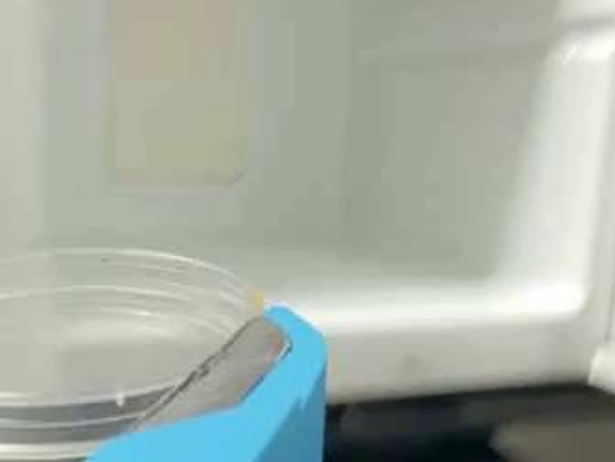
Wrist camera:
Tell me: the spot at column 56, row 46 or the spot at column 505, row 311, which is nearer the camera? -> spot at column 505, row 311
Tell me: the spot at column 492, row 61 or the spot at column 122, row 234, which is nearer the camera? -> spot at column 492, row 61
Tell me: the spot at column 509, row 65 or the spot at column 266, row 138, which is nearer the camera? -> spot at column 509, row 65
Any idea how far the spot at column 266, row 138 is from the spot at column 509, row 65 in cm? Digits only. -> 20.6
